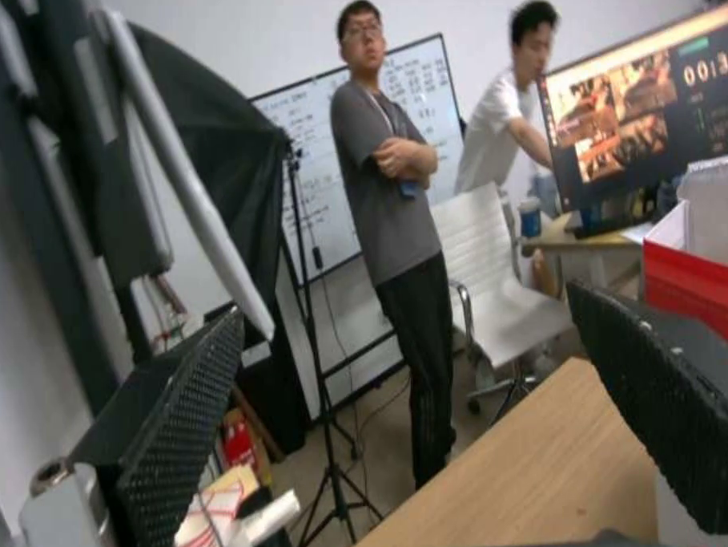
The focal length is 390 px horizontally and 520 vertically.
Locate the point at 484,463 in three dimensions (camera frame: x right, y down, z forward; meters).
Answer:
(0.201, 0.235, 0.643)

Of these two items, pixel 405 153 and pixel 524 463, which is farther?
pixel 405 153

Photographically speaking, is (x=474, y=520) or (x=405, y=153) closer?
(x=474, y=520)

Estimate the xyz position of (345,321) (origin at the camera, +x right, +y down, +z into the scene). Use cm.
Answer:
(-11.9, 24.0, 262.2)

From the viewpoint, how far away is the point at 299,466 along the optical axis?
2185 millimetres

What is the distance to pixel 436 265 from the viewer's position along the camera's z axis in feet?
4.569

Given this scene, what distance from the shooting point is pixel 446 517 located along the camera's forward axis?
58.1cm

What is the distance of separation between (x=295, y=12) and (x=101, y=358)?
216.7cm

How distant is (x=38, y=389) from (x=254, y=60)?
2.015 m

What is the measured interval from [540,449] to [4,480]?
73.2 centimetres

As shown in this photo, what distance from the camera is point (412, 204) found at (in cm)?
134.1

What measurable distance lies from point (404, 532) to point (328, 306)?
1.987 meters

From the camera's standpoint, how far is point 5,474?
0.482 metres

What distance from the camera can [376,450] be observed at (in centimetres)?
203.1

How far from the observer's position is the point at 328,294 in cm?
258.3

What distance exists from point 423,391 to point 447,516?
867mm

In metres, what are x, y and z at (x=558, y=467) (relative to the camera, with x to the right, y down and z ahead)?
(0.292, 0.218, 0.578)

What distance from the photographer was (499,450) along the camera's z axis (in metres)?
0.648

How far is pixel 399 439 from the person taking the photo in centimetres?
201.7

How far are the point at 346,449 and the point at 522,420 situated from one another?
5.242 feet
